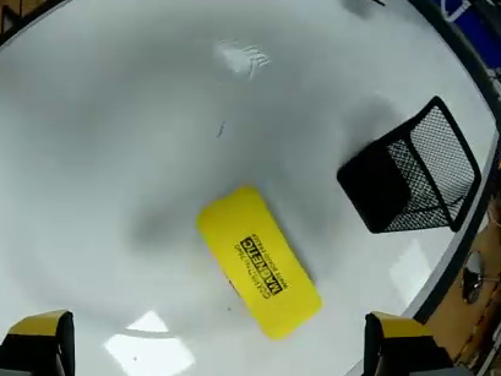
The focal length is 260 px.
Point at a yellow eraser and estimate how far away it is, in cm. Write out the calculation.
Position in the image: (241, 233)
Opposite edges: (230, 280), (288, 246)
Apparent size = sqrt((288 - 230)^2 + (280 - 246)^2) = 67 px
Physical size: about 4.7 cm
Distance from the camera = focal length * physical size / apparent size = 260 * 4.7 / 67 = 18.2 cm
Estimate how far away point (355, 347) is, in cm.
19.3
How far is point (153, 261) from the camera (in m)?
0.194
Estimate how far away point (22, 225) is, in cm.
18.7
